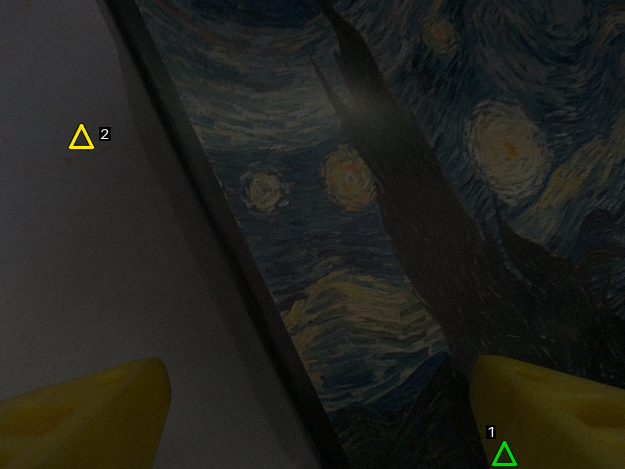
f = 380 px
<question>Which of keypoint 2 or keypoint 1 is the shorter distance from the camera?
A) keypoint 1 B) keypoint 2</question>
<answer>A)</answer>
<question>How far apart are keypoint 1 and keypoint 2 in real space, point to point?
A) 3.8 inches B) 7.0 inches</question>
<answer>B)</answer>
